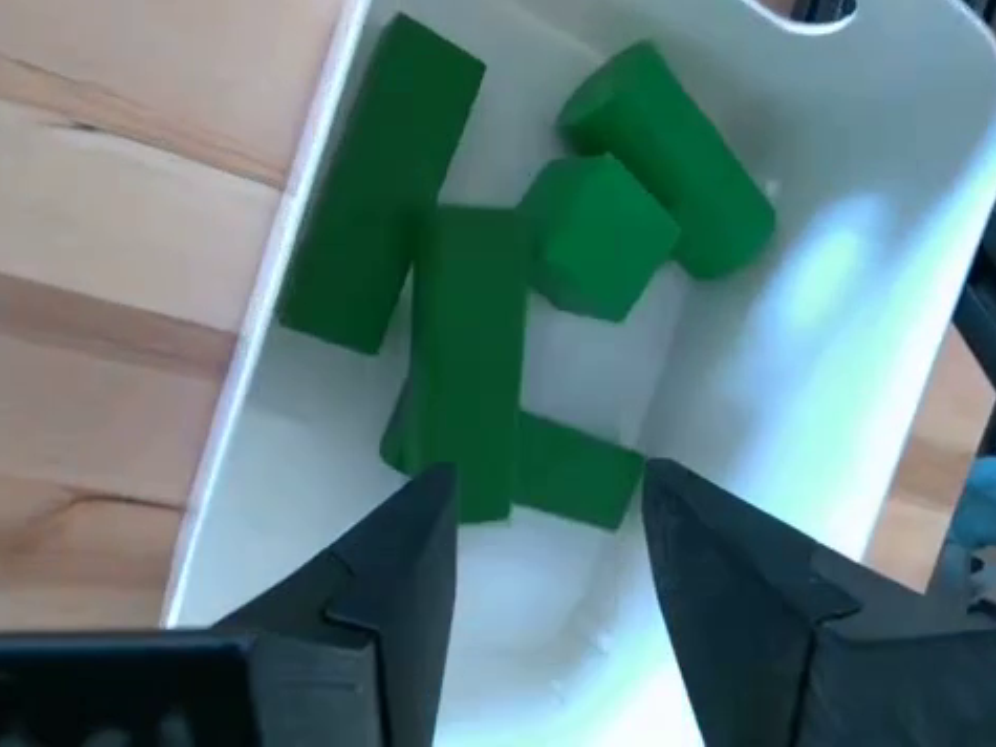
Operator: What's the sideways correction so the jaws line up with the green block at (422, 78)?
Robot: Left 2.6 centimeters.
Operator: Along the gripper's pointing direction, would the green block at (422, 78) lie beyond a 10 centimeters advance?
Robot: No.
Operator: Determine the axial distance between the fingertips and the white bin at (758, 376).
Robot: 8.1 centimeters.
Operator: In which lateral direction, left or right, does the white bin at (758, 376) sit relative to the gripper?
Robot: Right.
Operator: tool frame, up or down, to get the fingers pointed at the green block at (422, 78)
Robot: Up.
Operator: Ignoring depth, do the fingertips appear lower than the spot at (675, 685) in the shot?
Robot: No.
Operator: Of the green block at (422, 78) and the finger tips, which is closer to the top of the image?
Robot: The green block at (422, 78).
